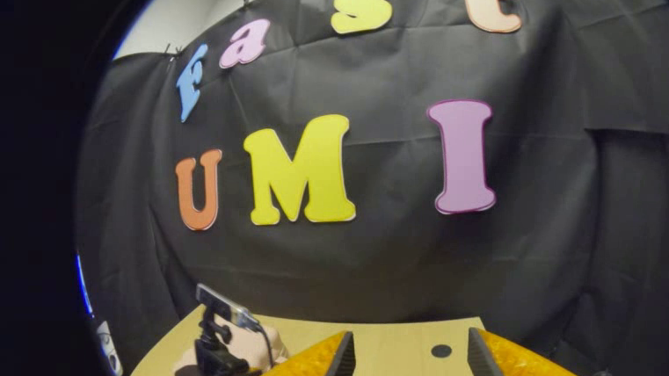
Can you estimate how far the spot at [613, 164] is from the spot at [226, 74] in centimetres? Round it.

The distance is about 128cm.

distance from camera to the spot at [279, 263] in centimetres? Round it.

Estimated at 88cm.

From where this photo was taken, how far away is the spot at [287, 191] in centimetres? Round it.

About 84cm from the camera.

